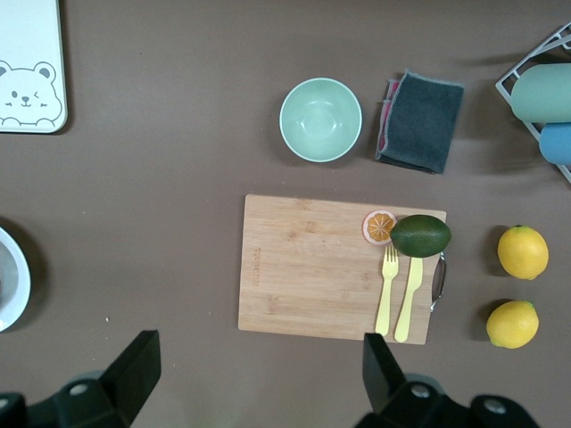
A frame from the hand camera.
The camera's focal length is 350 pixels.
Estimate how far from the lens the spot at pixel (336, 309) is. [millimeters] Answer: 593 mm.
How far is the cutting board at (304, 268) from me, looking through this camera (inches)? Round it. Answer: 23 in.
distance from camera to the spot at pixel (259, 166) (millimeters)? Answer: 571 mm.
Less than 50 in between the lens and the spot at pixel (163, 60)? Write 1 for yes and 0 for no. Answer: 1
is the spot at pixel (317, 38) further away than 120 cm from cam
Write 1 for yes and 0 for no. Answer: 0
